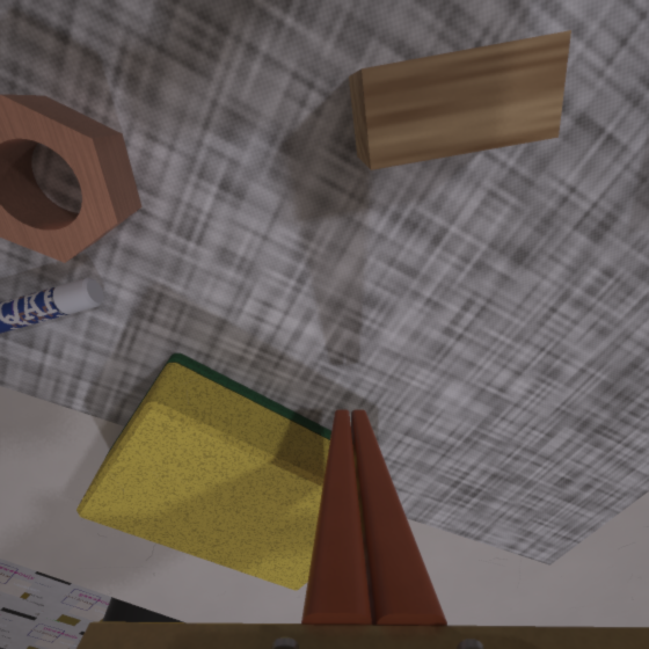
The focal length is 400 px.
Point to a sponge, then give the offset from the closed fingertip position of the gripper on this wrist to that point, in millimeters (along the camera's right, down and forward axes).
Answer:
(216, 475), offset (-51, 19, -9)

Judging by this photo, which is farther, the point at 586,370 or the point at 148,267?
the point at 586,370

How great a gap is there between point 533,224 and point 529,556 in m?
0.21

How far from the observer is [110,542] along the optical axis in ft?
0.72

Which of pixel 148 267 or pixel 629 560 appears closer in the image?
pixel 148 267

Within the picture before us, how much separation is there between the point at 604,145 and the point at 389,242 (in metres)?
0.08

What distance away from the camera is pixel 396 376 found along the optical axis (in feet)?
0.57

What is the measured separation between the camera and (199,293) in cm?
15.0

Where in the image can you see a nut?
[88, 160]

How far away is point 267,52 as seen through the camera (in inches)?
4.50

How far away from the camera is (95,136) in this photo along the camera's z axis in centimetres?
10.8

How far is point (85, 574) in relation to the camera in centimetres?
23.3

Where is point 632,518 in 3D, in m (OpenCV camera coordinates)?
(0.180, 0.113, 0.232)

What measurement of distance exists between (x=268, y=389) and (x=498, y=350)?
0.10m

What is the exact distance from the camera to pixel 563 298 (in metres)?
0.16

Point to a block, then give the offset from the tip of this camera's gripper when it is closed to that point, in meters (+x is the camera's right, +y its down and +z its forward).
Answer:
[460,101], offset (0.023, -0.092, -0.063)

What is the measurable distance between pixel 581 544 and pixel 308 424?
0.20 meters

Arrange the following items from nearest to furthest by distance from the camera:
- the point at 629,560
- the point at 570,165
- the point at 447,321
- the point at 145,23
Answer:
1. the point at 145,23
2. the point at 570,165
3. the point at 447,321
4. the point at 629,560

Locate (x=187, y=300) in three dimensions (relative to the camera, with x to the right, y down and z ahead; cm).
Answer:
(-5.2, -0.9, 15.1)

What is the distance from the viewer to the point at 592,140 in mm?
130
